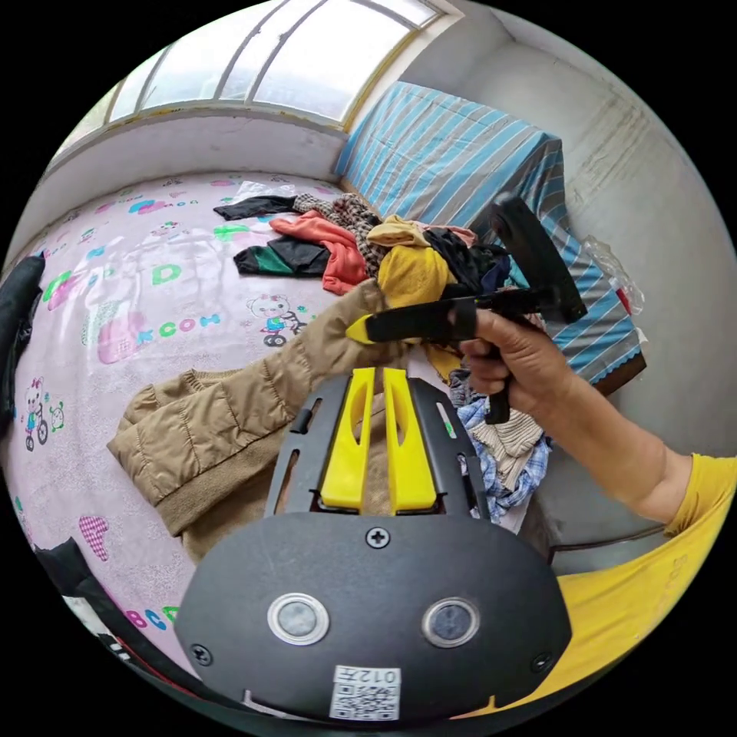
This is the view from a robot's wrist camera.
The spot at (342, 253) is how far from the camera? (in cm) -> Around 63.0 cm.
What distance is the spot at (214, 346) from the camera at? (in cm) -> Around 37.5 cm.
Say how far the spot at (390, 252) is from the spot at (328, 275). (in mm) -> Around 200 mm.
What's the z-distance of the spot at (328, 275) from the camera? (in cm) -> Around 61.5 cm.
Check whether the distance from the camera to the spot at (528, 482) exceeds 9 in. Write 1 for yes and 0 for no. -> 1
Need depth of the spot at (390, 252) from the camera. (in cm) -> Around 55.8 cm.
